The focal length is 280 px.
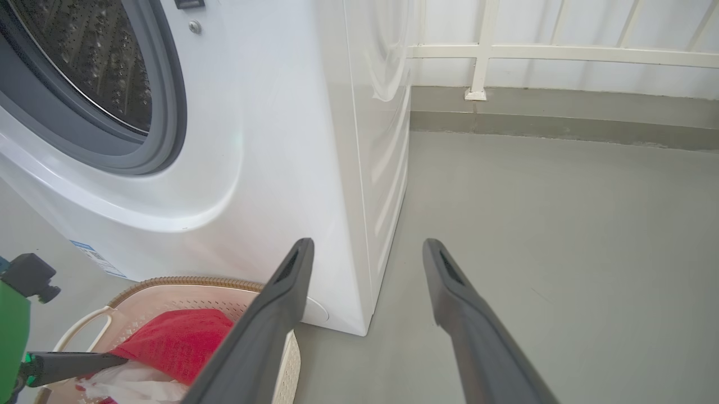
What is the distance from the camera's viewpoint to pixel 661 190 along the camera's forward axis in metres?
0.68

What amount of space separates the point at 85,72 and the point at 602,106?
138.4 cm

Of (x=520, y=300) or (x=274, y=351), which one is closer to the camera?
(x=274, y=351)

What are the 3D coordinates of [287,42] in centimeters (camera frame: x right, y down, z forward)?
(-4.3, -11.2, 16.7)

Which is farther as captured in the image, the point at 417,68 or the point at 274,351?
the point at 417,68

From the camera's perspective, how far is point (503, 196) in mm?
716

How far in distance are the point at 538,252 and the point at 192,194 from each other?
63.8 cm

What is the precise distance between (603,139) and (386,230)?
863 millimetres

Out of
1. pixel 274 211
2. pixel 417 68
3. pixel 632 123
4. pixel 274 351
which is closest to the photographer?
pixel 274 351

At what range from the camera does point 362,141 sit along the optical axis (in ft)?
0.89

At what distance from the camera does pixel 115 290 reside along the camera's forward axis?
589mm

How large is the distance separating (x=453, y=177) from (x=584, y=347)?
19.69 inches

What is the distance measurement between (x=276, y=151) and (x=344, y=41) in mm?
96

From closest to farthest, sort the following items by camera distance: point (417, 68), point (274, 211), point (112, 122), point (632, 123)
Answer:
point (274, 211) < point (112, 122) < point (632, 123) < point (417, 68)

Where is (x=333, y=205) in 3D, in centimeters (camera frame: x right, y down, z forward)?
(-2.2, -1.8, 25.3)

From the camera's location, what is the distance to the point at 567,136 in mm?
879

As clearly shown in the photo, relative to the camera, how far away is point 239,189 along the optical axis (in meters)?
0.27

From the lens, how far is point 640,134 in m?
0.81

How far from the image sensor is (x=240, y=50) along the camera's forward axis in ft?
0.58

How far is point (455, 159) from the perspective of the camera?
849 mm

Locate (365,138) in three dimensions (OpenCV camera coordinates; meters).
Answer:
(0.007, -0.089, 0.283)

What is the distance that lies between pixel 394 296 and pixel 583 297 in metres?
0.35

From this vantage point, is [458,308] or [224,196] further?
[224,196]
